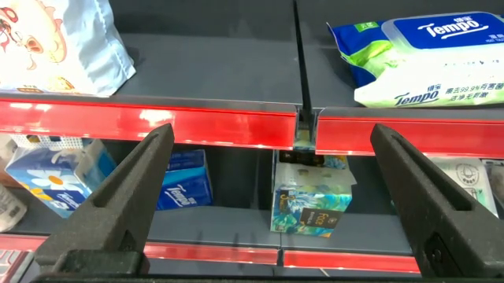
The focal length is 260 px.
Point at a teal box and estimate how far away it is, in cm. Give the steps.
Position in the image: (312, 189)
Endpoints: (273, 192), (351, 198)
Span in the image = √((351 − 273)² + (198 − 192)²) = 78 px
True span ≈ 13.4 cm
Distance from the camera = focal length × true span ÷ span in the image = 260 × 13.4 ÷ 78 = 44.7 cm
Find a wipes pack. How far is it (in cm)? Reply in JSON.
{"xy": [426, 60], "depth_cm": 23.3}
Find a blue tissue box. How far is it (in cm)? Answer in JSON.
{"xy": [186, 189], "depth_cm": 56.4}
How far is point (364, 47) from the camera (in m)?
0.253
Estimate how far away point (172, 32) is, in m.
0.352
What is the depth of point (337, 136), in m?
0.243
